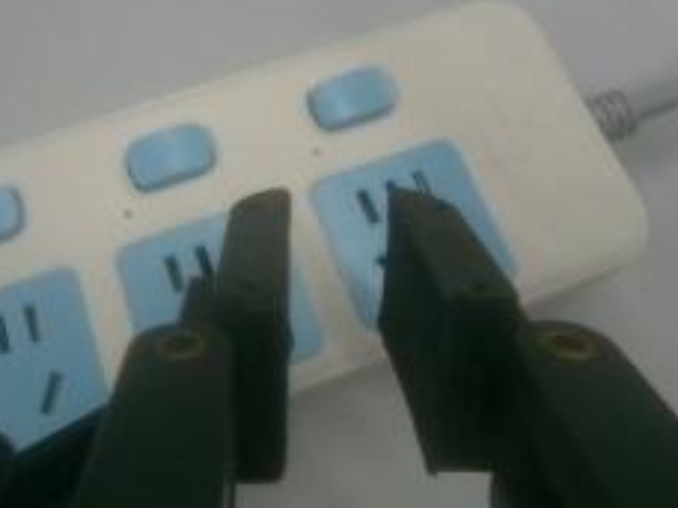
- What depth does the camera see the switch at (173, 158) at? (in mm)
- I'd estimate 140mm.
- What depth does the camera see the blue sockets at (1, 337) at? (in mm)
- I'd estimate 127mm.
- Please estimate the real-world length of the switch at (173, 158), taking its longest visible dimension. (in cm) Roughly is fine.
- I'd put the switch at (173, 158) at 2cm.
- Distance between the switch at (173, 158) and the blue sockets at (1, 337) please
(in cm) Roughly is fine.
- Straight line: 5cm.
